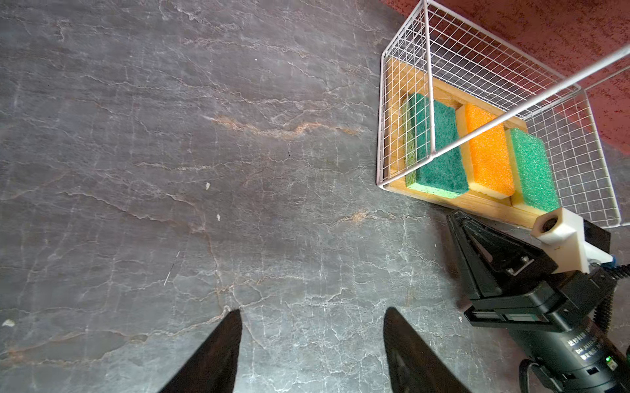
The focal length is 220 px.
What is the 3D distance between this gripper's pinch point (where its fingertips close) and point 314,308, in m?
0.121

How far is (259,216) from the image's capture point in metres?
0.210

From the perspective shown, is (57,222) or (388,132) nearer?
(57,222)

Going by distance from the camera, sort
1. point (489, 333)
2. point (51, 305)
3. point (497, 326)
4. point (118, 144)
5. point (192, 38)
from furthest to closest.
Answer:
point (489, 333), point (192, 38), point (497, 326), point (118, 144), point (51, 305)

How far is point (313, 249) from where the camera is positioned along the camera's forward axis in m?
0.220

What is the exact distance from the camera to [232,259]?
19.4 centimetres

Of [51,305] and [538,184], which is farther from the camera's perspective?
[538,184]

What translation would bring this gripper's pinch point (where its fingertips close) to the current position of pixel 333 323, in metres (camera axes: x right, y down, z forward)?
(0.020, 0.062, 0.114)

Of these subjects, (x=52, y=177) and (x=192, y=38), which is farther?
(x=192, y=38)

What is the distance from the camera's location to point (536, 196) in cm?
31.1

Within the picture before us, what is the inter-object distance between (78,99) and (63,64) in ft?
0.112

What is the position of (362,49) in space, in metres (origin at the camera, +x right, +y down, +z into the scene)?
(0.071, -0.195, 0.318)

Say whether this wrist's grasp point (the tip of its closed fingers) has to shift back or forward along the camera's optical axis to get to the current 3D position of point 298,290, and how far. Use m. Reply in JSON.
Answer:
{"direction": "forward", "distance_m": 0.111}

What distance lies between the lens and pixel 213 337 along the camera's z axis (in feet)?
0.251

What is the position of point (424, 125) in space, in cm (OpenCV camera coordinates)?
(13.1, -7.6, 25.9)

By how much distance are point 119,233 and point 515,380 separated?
43.4cm

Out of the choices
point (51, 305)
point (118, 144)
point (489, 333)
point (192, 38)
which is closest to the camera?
point (51, 305)

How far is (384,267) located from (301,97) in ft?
0.668

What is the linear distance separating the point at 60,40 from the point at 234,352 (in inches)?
11.29

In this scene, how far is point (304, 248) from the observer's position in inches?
8.53

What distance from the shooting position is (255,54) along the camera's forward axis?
0.256 metres

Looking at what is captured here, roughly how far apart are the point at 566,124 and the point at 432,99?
1.629ft

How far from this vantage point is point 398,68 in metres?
0.314

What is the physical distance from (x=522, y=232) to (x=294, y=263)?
360 mm

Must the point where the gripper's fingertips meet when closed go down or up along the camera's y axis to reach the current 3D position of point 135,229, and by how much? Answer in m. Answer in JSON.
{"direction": "up", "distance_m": 0.025}

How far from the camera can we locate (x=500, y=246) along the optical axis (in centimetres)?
22.8

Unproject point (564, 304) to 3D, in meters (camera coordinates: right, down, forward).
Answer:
(0.184, 0.075, 0.162)
